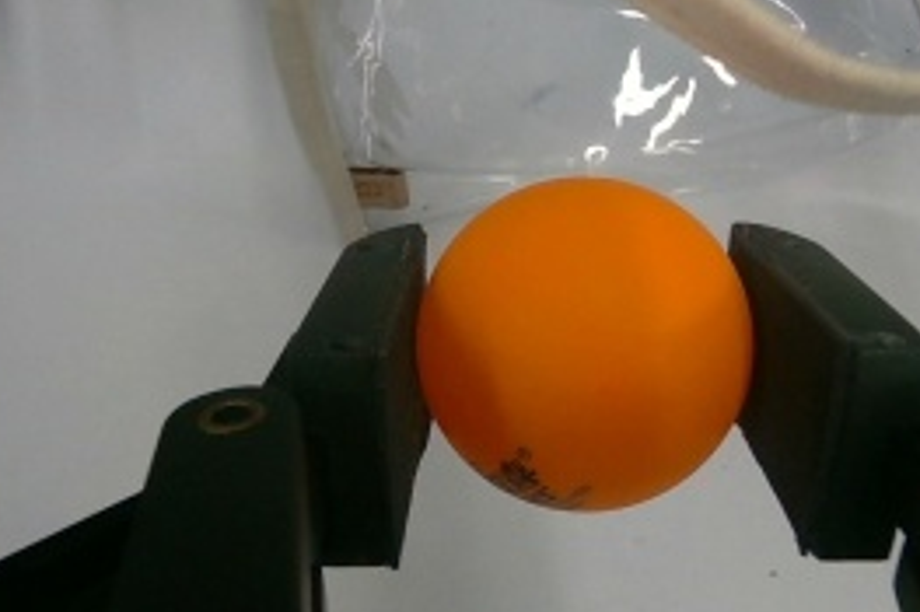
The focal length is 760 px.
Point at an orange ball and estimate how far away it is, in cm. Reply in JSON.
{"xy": [582, 323], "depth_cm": 8.7}
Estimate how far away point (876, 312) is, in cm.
8.1
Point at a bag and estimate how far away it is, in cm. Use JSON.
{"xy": [907, 19], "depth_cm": 28.7}
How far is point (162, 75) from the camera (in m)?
0.310
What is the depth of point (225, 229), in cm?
30.1
